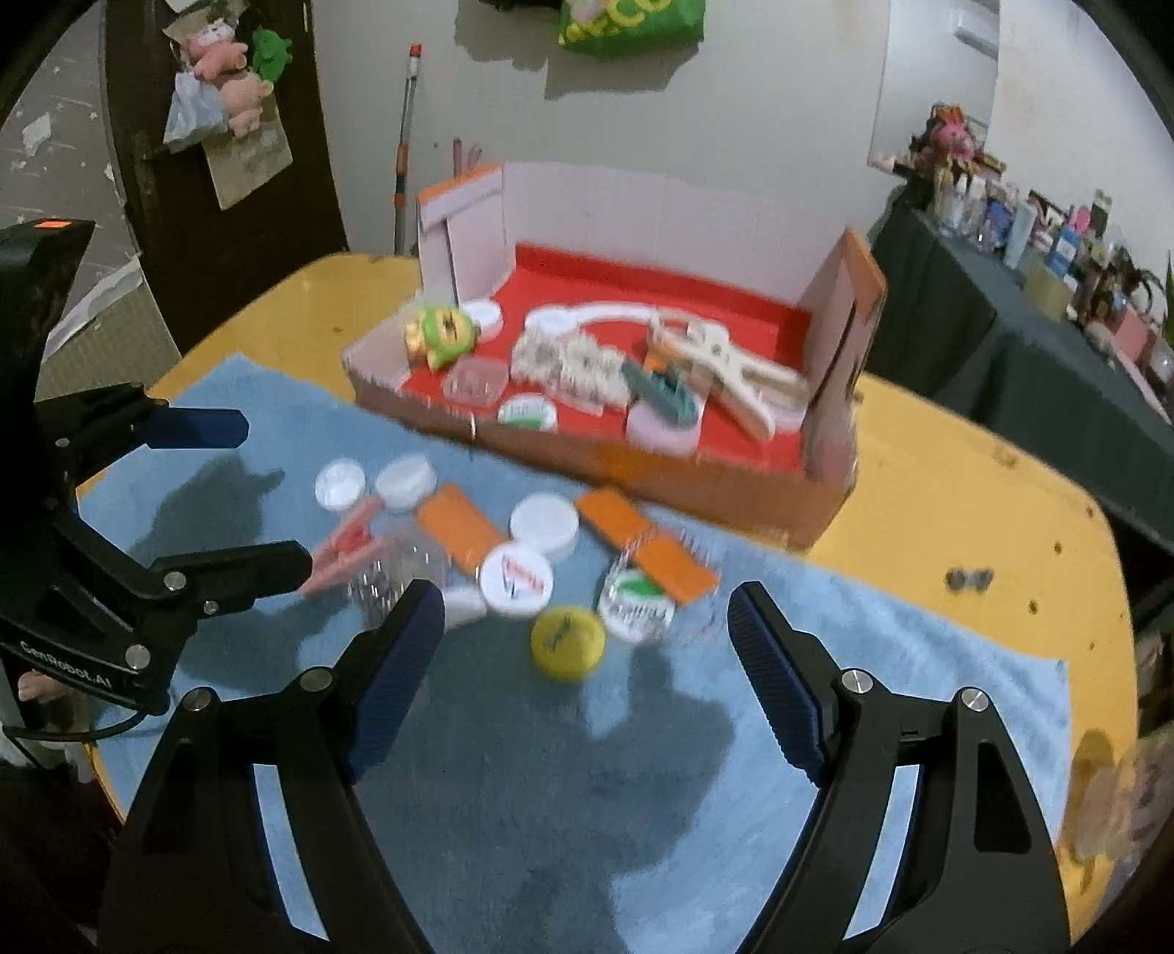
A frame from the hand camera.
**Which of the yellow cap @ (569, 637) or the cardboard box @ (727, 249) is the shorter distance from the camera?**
The yellow cap

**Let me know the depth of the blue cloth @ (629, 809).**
Around 13.1 centimeters

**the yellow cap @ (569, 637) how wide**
Around 2.8 centimeters

